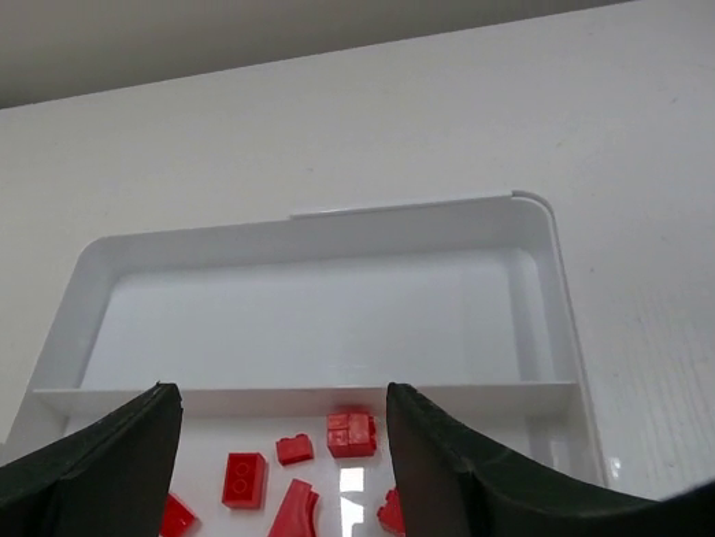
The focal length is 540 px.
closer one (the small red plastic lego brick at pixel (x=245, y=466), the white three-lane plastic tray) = the small red plastic lego brick
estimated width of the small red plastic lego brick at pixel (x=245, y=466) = 2 cm
